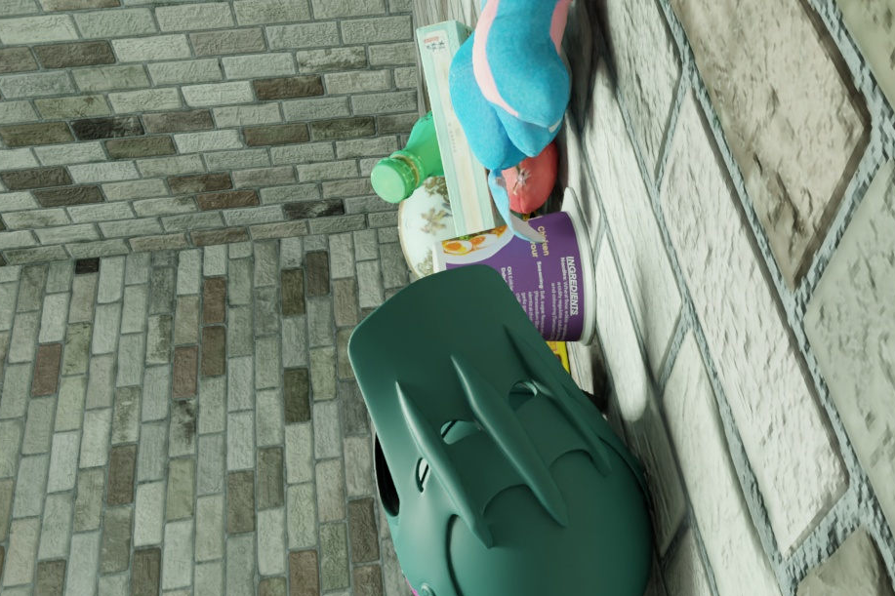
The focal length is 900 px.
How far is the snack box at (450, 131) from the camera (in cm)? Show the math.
Endpoints: (439, 23), (481, 231)
Actual span ≈ 20.3 cm
Span in the image = √((481 − 439)² + (231 − 23)²) = 212 px
Depth = focal length × actual span ÷ span in the image = 900 × 20.3 ÷ 212 = 86.2 cm
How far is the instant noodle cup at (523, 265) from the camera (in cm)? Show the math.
Endpoints: (434, 265), (593, 265)
Actual span ≈ 13.6 cm
Span in the image = 593 − 434 = 159 px
Depth = focal length × actual span ÷ span in the image = 900 × 13.6 ÷ 159 = 77.0 cm
